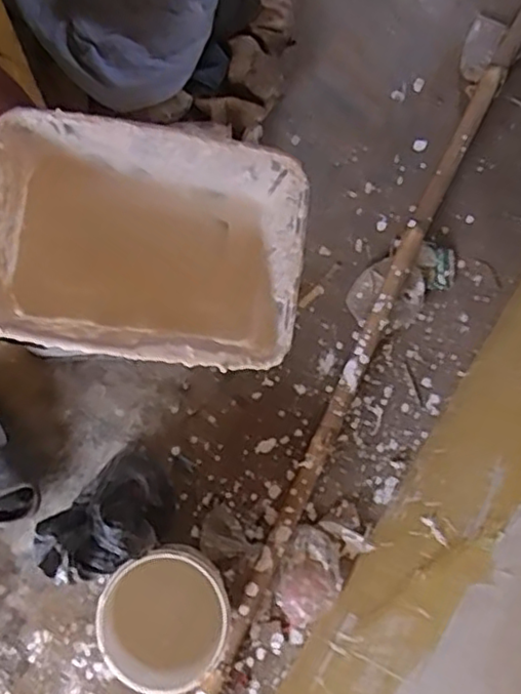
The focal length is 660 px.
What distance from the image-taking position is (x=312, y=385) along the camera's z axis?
1.190 meters

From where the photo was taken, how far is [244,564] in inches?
43.13

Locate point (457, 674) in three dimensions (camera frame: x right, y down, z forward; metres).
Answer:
(0.160, 0.266, 0.565)

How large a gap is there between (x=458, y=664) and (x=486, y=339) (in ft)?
2.473

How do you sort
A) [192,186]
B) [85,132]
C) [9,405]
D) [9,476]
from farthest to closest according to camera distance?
[9,405]
[9,476]
[192,186]
[85,132]

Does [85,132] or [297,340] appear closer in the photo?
[85,132]

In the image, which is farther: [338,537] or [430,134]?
[430,134]

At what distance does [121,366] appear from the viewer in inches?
46.23

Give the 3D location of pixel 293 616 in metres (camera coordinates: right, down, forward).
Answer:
(0.051, 0.421, 1.066)

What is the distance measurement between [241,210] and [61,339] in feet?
0.457

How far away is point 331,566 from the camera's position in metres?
1.100

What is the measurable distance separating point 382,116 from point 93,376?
0.774 m

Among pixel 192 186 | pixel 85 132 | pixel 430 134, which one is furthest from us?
pixel 430 134

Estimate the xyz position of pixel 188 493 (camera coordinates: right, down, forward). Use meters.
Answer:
(-0.124, 0.248, 1.132)

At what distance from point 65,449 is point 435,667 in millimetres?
740

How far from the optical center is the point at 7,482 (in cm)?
105.9

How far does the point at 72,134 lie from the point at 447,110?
111.6 centimetres

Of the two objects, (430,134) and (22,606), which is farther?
(430,134)

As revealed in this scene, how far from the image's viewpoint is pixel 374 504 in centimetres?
114.2

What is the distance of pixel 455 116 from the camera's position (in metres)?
1.301

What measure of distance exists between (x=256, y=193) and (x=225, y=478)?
0.808 m

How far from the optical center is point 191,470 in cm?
113.9

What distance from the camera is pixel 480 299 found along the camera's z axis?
49.14 inches
